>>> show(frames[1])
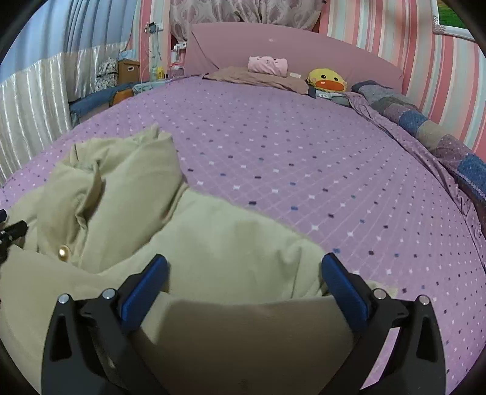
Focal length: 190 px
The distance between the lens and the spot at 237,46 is one hundred fourteen centimetres.
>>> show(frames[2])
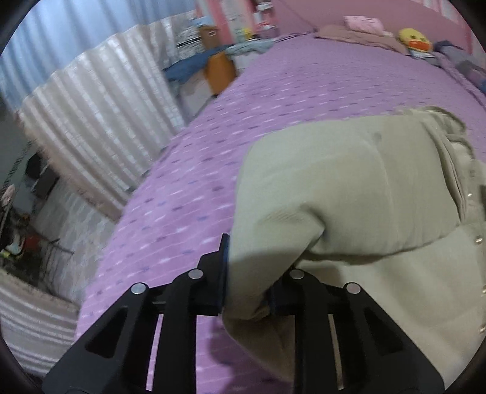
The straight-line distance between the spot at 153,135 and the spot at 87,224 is one hundred three centimetres.
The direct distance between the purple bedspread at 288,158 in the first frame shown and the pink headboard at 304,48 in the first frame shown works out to one hundred forty centimetres.
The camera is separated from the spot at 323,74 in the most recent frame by forty-nine centimetres.
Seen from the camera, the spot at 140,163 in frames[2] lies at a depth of one hundred eleven centimetres.
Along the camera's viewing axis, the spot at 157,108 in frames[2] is one hundred ten centimetres out.
